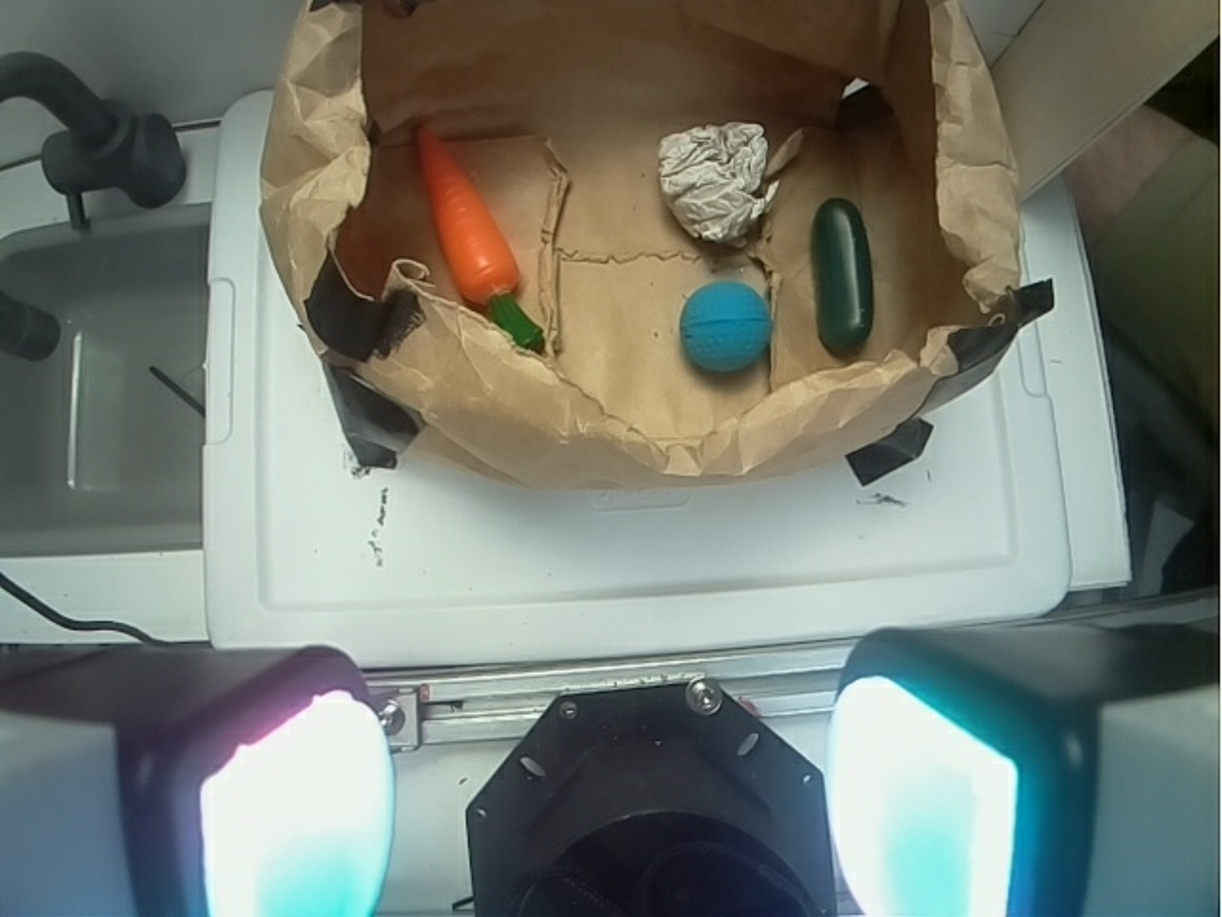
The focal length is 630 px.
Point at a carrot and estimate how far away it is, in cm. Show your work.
Pixel: (470, 234)
Edges: (443, 255), (501, 231)
Apparent size = sqrt((501 - 443)**2 + (255 - 231)**2) = 63 px
Physical size ~ 2.9 cm
Distance = focal length * physical size / apparent size = 630 * 2.9 / 63 = 29.0 cm
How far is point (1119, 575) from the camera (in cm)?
29.0
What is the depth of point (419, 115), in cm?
29.5
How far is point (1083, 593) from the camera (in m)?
0.29
